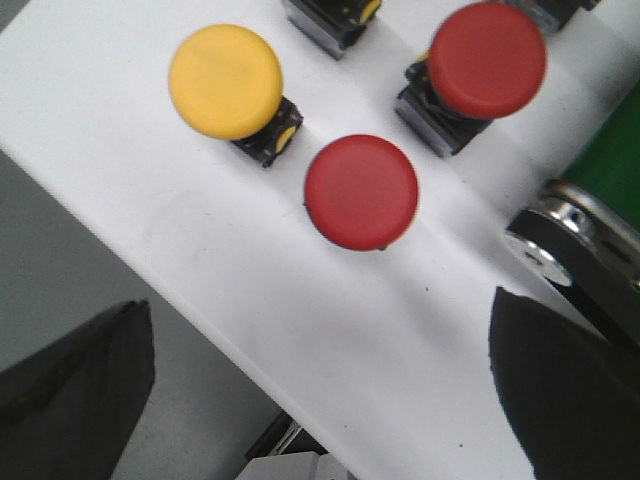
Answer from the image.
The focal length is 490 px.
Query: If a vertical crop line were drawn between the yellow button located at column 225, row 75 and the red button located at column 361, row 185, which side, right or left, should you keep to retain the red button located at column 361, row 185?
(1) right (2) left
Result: 1
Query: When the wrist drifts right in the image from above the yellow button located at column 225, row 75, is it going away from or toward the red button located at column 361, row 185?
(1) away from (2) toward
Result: 2
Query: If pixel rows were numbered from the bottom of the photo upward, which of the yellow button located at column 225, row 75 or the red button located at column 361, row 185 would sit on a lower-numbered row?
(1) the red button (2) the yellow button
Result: 1
